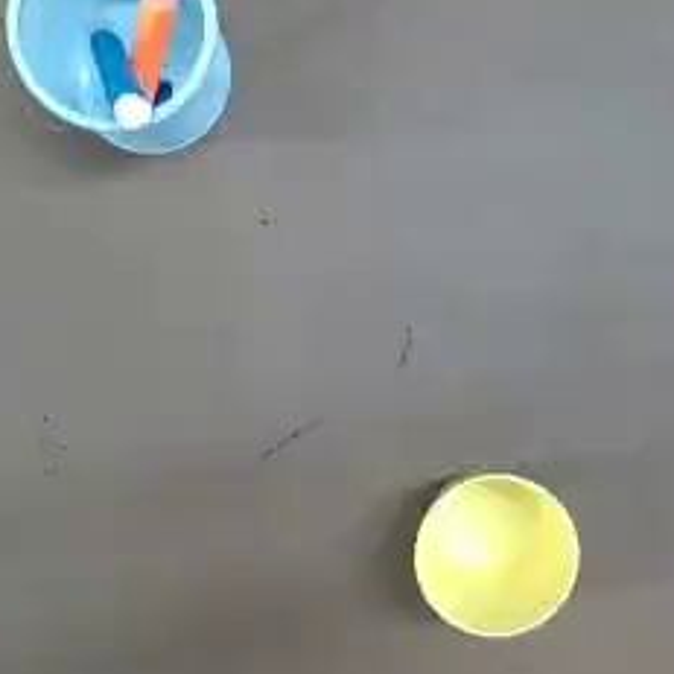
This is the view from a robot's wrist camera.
Would a 0.05 m slot accommodate the bright-yellow plastic cup at (x=494, y=547) widthwise? (yes/no)
=> no
Give the depth of the bright-yellow plastic cup at (x=494, y=547) relative to the camera.
=> It's roughly 0.543 m from the lens.
